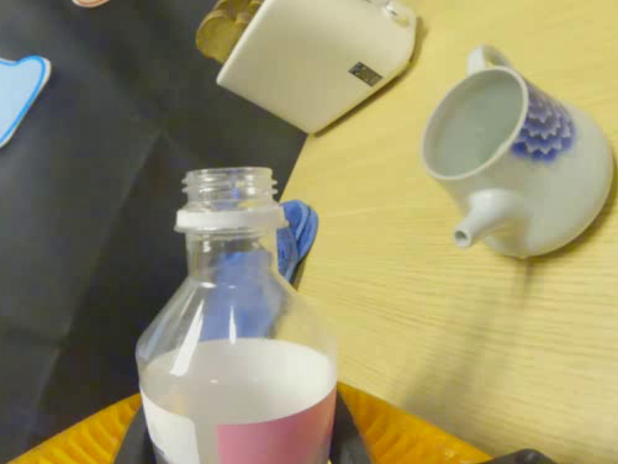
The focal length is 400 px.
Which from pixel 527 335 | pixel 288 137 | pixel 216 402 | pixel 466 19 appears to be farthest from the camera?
pixel 288 137

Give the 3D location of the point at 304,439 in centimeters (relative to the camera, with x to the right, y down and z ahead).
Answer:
(0.2, 6.8, 10.0)

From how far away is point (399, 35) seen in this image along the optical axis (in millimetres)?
348

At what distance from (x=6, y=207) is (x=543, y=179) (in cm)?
51.7

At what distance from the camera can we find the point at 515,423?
0.138 metres

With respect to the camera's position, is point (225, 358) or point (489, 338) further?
point (489, 338)

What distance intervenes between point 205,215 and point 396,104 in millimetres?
330

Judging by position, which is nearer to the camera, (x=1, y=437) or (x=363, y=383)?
(x=363, y=383)

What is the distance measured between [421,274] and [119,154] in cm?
39.5

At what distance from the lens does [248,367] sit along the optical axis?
9.6cm

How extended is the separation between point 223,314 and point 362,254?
0.227 meters

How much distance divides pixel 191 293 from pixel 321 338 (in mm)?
40

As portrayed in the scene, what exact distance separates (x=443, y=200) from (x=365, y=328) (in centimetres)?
11.2

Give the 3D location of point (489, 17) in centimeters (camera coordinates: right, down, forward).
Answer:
(17.0, -20.3, 27.2)

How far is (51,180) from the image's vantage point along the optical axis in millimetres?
404

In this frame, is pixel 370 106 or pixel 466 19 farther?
pixel 370 106

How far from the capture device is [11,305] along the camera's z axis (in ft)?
1.223

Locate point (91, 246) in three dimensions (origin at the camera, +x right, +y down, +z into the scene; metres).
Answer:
(-0.261, 0.022, 0.426)

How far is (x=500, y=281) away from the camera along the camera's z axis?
0.190m

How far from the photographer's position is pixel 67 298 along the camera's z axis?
1.338 ft

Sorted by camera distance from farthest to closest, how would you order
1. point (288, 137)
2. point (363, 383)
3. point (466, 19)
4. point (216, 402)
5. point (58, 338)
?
point (288, 137)
point (58, 338)
point (466, 19)
point (363, 383)
point (216, 402)

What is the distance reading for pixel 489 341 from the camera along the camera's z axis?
178 millimetres

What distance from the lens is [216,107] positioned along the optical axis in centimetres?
51.0
